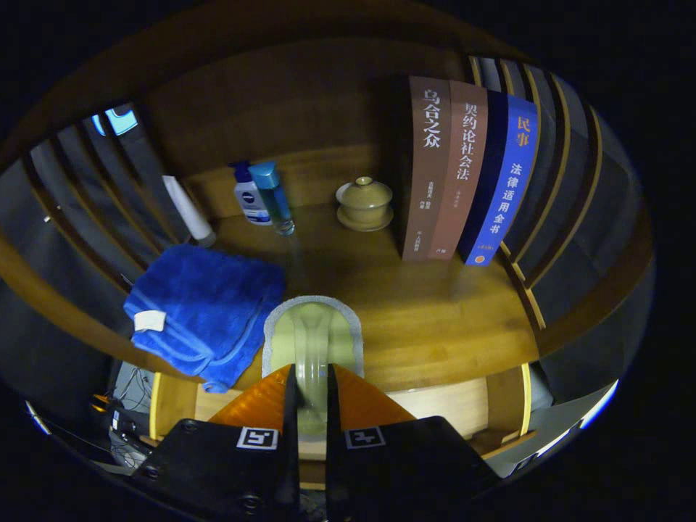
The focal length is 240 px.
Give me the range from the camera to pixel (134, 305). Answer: approx. 19.4 centimeters
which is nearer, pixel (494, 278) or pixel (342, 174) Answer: pixel (494, 278)
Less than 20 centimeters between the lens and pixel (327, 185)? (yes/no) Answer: no
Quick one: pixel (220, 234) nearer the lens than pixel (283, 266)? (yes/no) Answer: no
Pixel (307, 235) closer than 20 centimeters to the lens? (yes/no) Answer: no
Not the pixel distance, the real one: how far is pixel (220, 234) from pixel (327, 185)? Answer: approx. 21.9 centimeters
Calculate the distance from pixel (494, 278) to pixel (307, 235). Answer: approx. 28.9 centimeters
